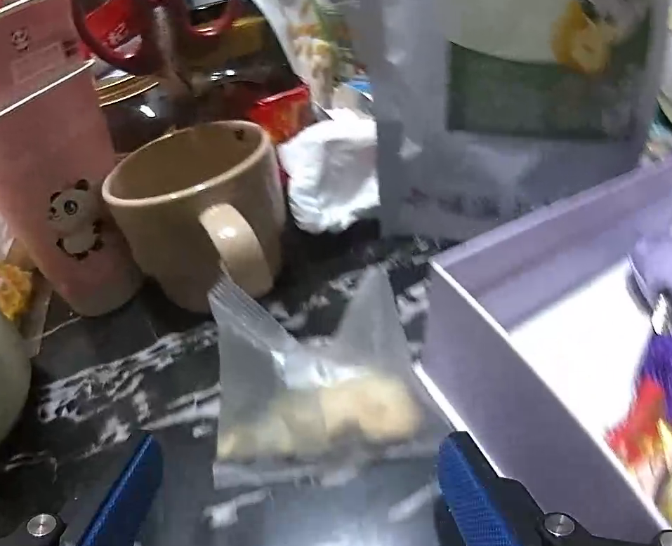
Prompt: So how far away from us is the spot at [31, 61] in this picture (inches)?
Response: 5.4

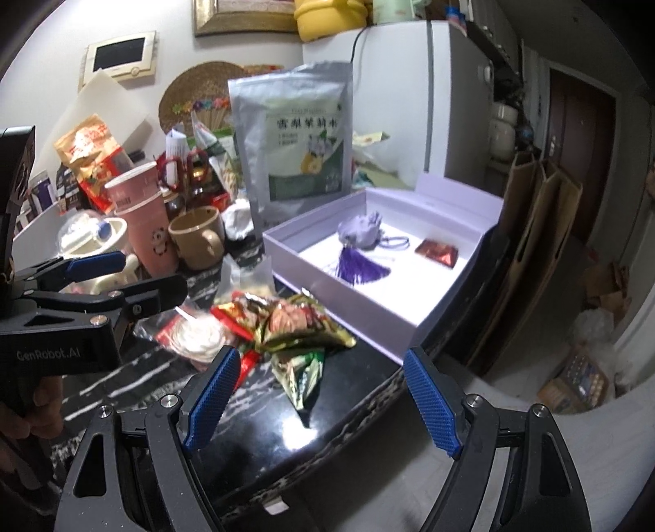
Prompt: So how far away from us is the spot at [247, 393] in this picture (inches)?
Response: 8.4

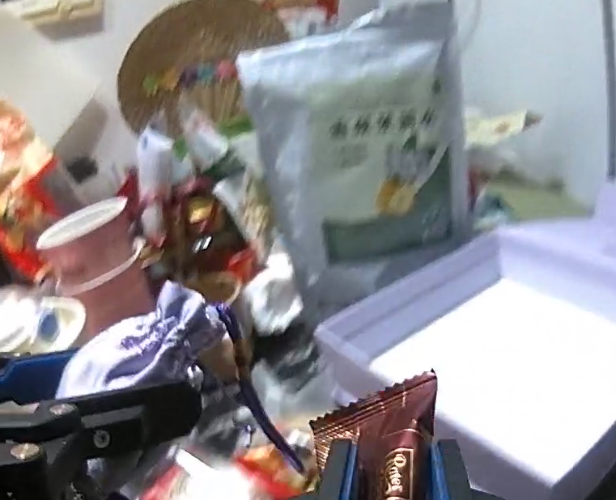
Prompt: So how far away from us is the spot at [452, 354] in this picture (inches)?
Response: 15.7

